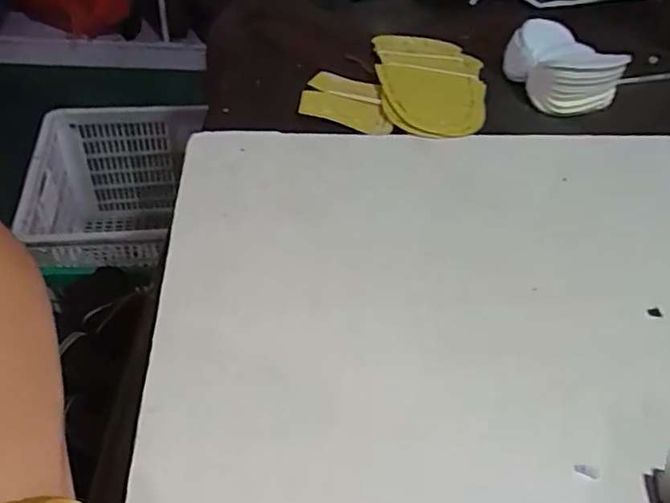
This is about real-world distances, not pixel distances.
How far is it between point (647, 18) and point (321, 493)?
75.3 centimetres

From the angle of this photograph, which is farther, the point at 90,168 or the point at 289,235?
the point at 90,168

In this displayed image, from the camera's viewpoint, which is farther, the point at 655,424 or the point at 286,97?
the point at 286,97

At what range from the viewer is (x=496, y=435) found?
30.1cm

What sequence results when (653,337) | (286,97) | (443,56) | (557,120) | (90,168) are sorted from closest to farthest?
1. (653,337)
2. (557,120)
3. (443,56)
4. (286,97)
5. (90,168)

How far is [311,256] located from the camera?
0.40 meters

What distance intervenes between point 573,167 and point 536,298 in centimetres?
16.1

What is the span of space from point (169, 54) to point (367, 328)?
1.99m

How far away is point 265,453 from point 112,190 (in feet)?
4.28

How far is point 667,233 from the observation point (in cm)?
45.5

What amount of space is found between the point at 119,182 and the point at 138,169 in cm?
6.2

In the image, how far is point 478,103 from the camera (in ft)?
1.79

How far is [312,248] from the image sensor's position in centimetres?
40.9

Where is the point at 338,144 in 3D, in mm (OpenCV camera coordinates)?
(3, -90, 488)

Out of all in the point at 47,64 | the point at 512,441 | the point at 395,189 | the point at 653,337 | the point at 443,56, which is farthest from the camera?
the point at 47,64

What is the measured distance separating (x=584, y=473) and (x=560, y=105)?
38.1 cm

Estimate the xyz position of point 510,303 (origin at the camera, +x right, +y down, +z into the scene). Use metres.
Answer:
(0.109, 0.032, 0.361)

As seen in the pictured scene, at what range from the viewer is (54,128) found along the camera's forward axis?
132.5 centimetres

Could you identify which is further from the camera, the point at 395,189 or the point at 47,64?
the point at 47,64

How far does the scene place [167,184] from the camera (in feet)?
4.86

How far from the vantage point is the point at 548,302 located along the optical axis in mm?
368

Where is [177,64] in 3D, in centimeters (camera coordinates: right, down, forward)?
(-56.8, -67.3, 209.5)

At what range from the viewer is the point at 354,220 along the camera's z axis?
0.43m
